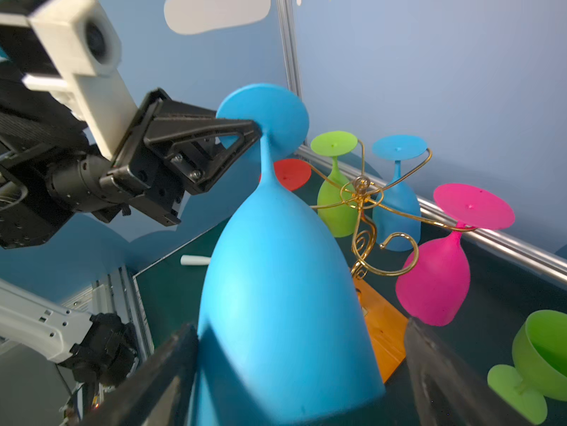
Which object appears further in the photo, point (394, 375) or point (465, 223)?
point (394, 375)

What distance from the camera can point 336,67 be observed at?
670 mm

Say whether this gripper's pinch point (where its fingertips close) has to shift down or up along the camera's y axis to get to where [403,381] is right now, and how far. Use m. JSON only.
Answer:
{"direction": "down", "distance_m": 0.233}

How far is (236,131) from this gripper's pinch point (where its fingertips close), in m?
0.138

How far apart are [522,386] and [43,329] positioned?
76.9 cm

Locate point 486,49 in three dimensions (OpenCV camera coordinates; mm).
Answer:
(369, -278, 392)

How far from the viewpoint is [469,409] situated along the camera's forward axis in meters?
0.062

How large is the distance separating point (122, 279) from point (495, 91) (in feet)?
3.339

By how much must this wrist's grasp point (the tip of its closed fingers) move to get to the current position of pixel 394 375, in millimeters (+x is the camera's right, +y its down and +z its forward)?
(197, 228, 342)

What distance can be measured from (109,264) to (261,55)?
0.771 metres

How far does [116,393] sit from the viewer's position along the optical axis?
68mm

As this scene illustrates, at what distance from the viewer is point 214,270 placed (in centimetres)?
10.7

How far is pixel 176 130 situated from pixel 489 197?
12.86 inches

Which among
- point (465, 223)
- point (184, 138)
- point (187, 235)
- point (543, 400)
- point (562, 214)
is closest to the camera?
point (184, 138)

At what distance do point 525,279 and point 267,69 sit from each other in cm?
87.7

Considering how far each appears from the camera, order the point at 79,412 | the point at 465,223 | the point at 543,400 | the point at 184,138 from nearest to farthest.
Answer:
the point at 184,138
the point at 465,223
the point at 543,400
the point at 79,412

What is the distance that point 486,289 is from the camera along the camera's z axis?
51.0cm

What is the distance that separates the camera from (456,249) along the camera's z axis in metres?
0.286

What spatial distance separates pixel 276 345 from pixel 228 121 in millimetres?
147

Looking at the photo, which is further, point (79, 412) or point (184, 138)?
point (79, 412)

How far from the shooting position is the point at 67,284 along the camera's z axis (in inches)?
28.65

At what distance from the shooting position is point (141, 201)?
7.20 inches

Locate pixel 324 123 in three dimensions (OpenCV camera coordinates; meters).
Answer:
(0.149, -0.303, 0.831)

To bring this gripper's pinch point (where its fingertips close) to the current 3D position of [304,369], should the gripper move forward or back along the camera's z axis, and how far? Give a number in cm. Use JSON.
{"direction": "back", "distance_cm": 2.0}

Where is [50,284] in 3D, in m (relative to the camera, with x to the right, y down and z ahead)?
(-0.633, 0.180, 0.703)

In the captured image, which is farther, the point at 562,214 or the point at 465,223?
the point at 562,214

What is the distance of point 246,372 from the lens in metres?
0.079
